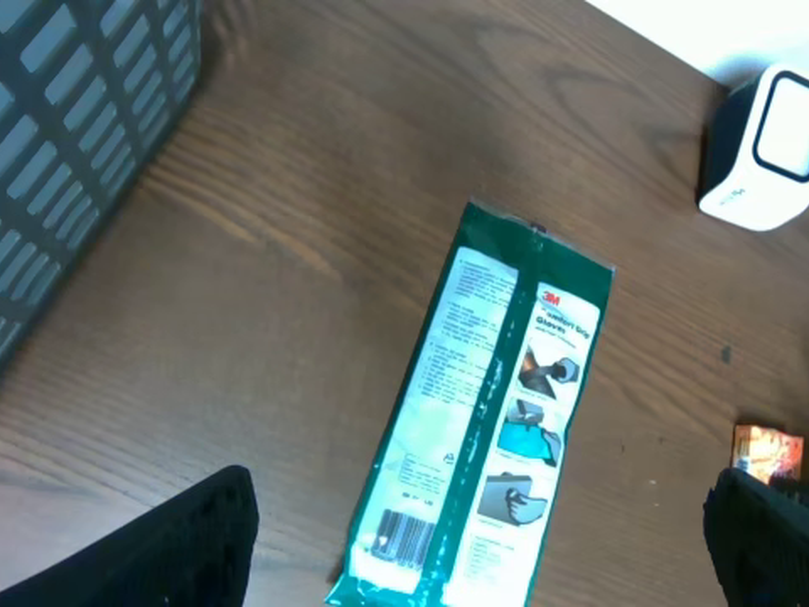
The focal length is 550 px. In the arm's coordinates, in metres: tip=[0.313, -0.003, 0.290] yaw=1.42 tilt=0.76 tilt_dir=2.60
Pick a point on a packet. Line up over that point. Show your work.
Packet: pixel (449, 528)
Where the gripper would land: (323, 449)
Offset right in the image: about 0.085 m
Offset up in the image: about -0.052 m
Image right, in the arm's axes = (cos(yaw), sin(yaw)) = (cos(1.42), sin(1.42)) = (0.150, 0.989)
Image up, in the arm's axes = (-sin(yaw), cos(yaw)) = (-0.989, 0.150)
Move = offset right * image right + offset up * image up = 0.085 * (0.150, 0.989) + (-0.052) * (-0.989, 0.150) = (0.064, 0.076) m
New position = tip + move = (0.313, -0.003) + (0.064, 0.076) = (0.377, 0.073) m
Distance to move = sqrt(0.064^2 + 0.076^2) = 0.099 m
Lined up to begin with (within 0.02 m)? 0.099 >= 0.02, so no
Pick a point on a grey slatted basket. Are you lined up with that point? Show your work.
Grey slatted basket: pixel (66, 73)
Where the gripper would land: (323, 449)
Offset right in the image: about -0.122 m
Offset up in the image: about 0.143 m
Image right, in the arm's axes = (cos(yaw), sin(yaw)) = (cos(1.42), sin(1.42)) = (0.150, 0.989)
Image up, in the arm's axes = (-sin(yaw), cos(yaw)) = (-0.989, 0.150)
Move = offset right * image right + offset up * image up = -0.122 * (0.150, 0.989) + 0.143 * (-0.989, 0.150) = (-0.160, -0.099) m
New position = tip + move = (0.313, -0.003) + (-0.160, -0.099) = (0.153, -0.102) m
Distance to move = sqrt((-0.160)^2 + (-0.099)^2) = 0.188 m
Lined up (within 0.02 m)? 0.188 >= 0.02, so no
